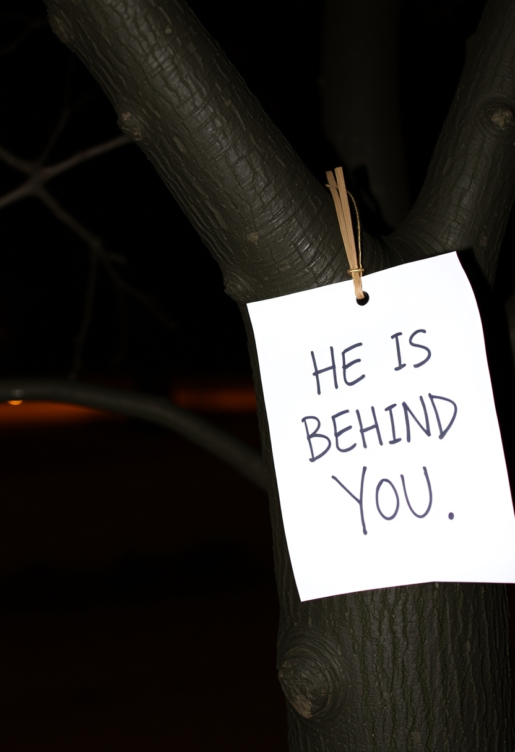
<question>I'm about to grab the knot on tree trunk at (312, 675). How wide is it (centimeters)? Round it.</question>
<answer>6 cm</answer>
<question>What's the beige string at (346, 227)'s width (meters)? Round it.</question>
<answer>0.02 m</answer>
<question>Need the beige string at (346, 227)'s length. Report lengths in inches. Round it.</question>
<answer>5 in</answer>
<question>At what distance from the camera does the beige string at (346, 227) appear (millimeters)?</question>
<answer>909 mm</answer>
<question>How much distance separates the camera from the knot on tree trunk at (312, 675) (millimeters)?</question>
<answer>919 mm</answer>
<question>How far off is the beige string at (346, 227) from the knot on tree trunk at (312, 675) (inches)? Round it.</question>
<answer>17 in</answer>
